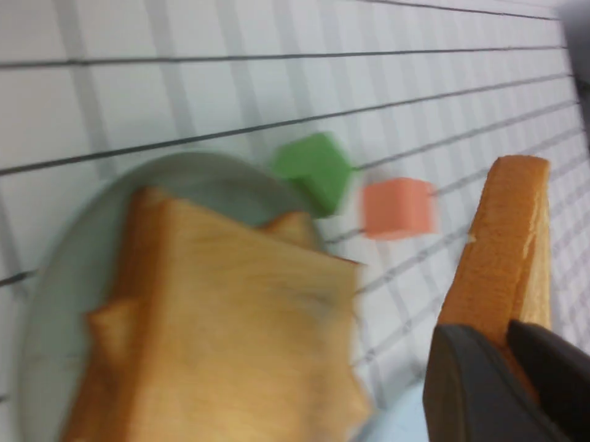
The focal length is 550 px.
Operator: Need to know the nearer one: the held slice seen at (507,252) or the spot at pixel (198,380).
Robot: held slice seen at (507,252)
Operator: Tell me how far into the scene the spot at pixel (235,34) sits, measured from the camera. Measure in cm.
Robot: 35.9
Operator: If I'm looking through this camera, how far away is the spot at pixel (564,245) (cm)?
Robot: 72.4
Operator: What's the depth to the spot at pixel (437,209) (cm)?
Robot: 51.5
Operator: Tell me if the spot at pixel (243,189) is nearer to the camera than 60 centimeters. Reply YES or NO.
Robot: YES
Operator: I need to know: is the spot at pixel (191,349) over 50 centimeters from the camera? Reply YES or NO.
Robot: NO
